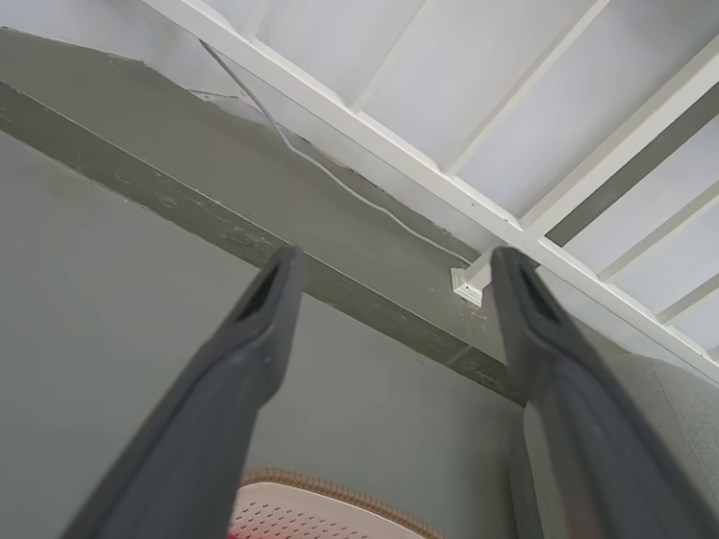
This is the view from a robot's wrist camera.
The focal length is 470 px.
Question: Camera-to-point <272, 141> range? A rough figure will do.
Answer: 88 cm from the camera.

Question: Give an estimate of the distance between point <272, 141> and point <310, 352>. A rough figure will do.
Answer: Roughly 41 cm in a straight line.

Question: distance from camera to point <661, 56>? A rough figure will do.
Answer: Roughly 85 cm.

Question: What is the true 3D distance from point <299, 34> to point <661, 56>? A rough figure will do.
Answer: ~70 cm

Question: Please tell me the depth of point <441, 325> as seen from the camera. A rough figure will do.
Answer: It's about 82 cm away.

Question: Could you tell me how far apart point <253, 190> and point <441, 325> really are? A rough figure will do.
Answer: Looks like 39 cm.

Question: What's the depth of point <299, 34> in this frame? A rough figure will do.
Answer: 88 cm.

Question: please estimate depth for point <427, 334>
A rough figure will do.
Answer: 82 cm from the camera.

